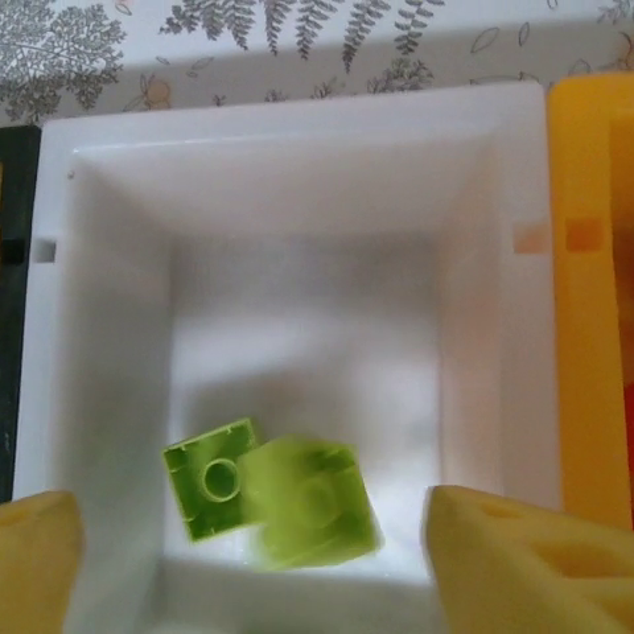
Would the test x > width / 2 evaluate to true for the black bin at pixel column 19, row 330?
No

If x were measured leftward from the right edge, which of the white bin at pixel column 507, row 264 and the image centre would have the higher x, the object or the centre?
The centre

